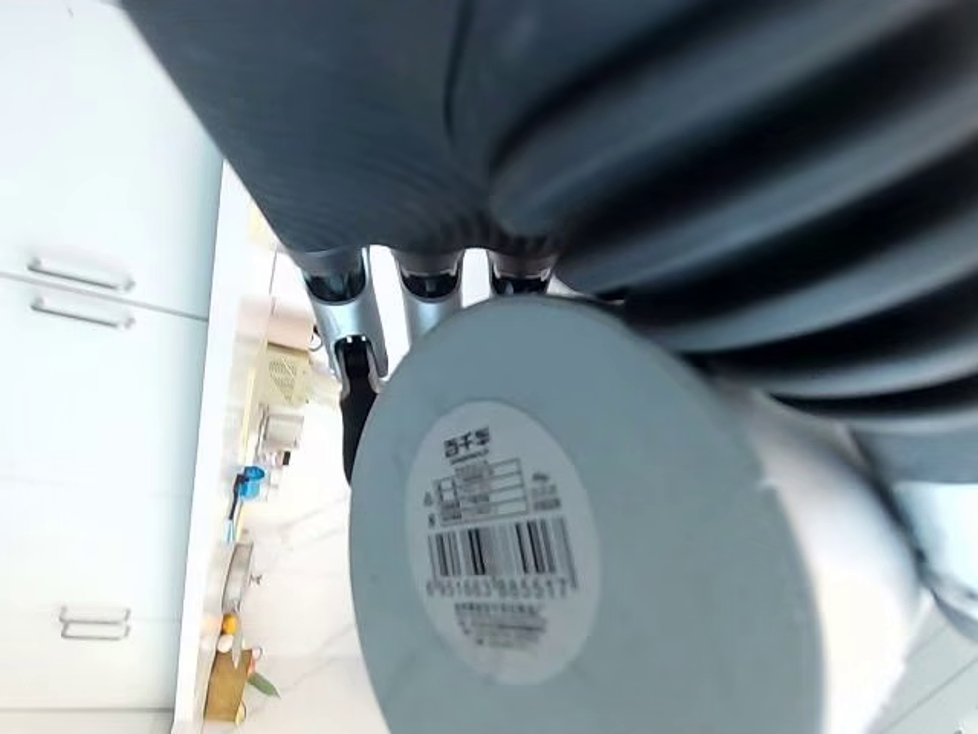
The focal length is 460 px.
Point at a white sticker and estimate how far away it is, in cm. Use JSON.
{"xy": [500, 523], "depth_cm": 8.6}
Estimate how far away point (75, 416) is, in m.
0.726
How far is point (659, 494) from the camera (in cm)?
6.6
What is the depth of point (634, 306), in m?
0.068
